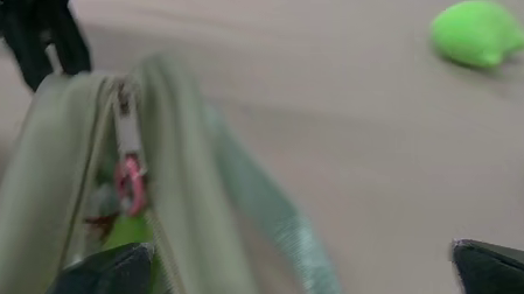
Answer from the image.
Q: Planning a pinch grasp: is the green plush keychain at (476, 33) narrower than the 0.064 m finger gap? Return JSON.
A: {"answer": false}
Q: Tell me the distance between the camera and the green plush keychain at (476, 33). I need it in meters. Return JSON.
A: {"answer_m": 0.503}
